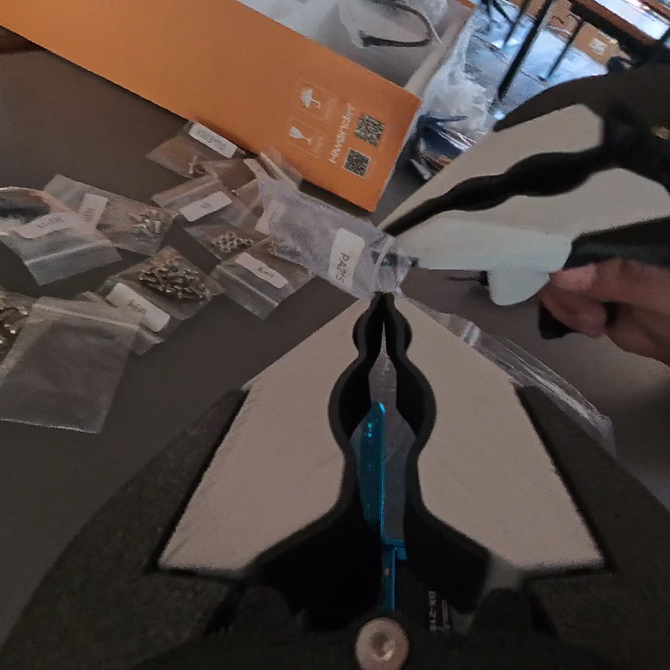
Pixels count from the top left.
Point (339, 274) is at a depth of 156 mm.
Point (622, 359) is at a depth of 335 mm.
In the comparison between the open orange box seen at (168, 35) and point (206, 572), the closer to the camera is point (206, 572).
